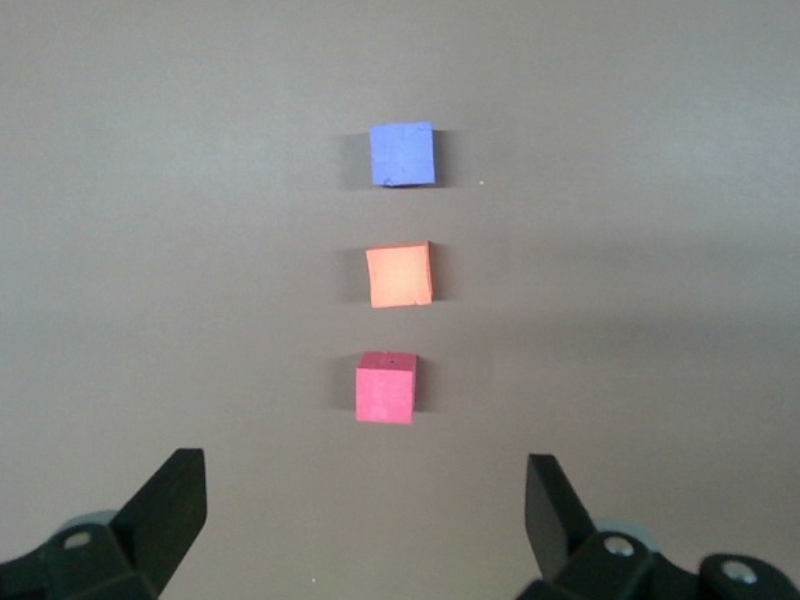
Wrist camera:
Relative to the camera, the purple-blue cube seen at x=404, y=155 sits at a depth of 0.535 metres.
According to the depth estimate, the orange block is 0.547 metres from the camera.
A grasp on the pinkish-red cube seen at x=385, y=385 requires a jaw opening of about 0.063 metres.
